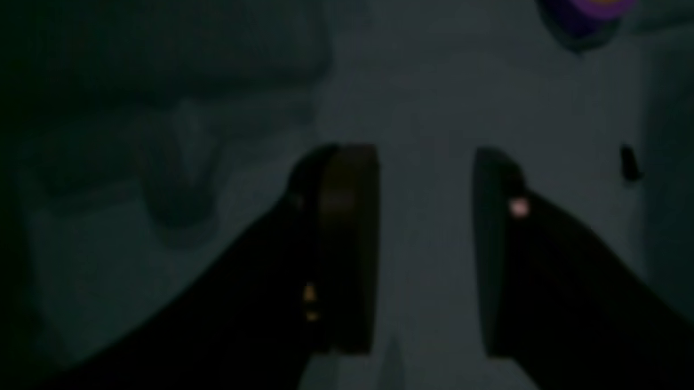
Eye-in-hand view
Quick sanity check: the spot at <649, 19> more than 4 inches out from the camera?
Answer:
yes
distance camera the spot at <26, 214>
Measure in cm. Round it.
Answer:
approx. 15 centimeters
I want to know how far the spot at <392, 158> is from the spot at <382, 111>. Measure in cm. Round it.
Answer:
approx. 2 centimeters
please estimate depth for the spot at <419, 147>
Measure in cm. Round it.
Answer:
approx. 19 centimeters
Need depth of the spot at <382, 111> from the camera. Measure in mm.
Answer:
approx. 181 millimeters
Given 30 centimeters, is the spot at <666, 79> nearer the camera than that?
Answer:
yes
